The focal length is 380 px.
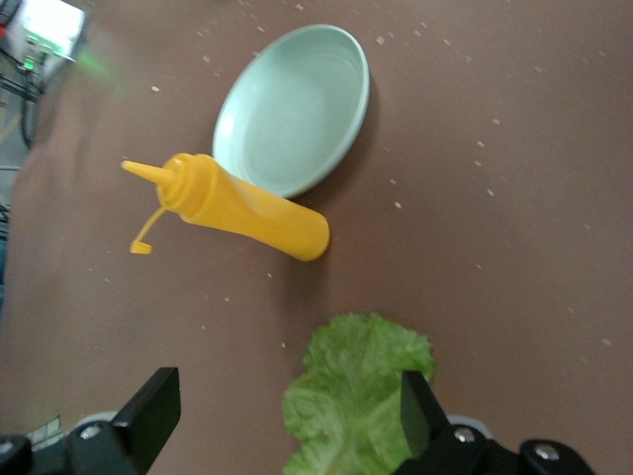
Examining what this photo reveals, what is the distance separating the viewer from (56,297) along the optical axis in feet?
2.05

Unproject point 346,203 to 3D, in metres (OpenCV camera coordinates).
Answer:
(0.025, -0.032, 0.345)

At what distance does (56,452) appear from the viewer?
10.0 centimetres

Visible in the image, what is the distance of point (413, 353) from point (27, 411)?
2.045 feet

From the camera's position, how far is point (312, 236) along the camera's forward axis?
1.061ft

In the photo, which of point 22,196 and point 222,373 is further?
point 22,196

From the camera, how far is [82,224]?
25.43 inches

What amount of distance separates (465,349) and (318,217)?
158 millimetres

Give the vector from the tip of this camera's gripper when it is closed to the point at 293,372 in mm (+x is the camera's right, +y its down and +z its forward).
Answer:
(-11, 55, 165)

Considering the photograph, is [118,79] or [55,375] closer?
[55,375]

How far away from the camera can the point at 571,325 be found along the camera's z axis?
0.745 feet

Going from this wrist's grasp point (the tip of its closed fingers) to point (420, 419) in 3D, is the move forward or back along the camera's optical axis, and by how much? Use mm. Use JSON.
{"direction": "back", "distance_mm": 46}

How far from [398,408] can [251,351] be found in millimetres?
155

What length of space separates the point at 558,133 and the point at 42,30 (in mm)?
1111

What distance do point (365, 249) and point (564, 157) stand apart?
156 mm

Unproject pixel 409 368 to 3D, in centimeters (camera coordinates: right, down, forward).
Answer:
(6.3, 9.0, 26.5)

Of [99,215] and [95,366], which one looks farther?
[99,215]

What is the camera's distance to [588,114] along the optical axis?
0.828 feet

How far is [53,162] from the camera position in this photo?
0.81 m

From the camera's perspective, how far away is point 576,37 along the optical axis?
0.27 meters

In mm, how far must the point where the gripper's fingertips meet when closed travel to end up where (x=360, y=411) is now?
138

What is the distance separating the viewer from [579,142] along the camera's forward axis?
0.25m

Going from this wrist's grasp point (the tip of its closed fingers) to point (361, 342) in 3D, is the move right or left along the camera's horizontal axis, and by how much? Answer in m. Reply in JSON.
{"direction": "right", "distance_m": 0.043}

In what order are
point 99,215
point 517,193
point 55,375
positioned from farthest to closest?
1. point 99,215
2. point 55,375
3. point 517,193

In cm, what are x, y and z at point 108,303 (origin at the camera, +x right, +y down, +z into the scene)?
(-29.4, 8.9, 53.0)

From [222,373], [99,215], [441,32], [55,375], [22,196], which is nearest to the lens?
[441,32]

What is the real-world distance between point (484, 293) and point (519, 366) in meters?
0.05
